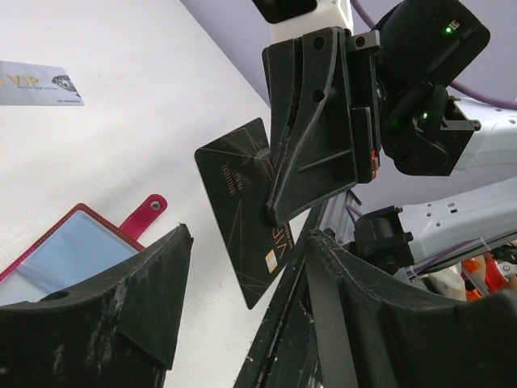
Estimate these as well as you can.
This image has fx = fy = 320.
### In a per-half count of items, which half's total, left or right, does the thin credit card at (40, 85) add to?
left

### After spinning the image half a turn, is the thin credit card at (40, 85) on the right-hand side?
yes

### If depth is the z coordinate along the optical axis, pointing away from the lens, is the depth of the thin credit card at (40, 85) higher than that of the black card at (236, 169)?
yes

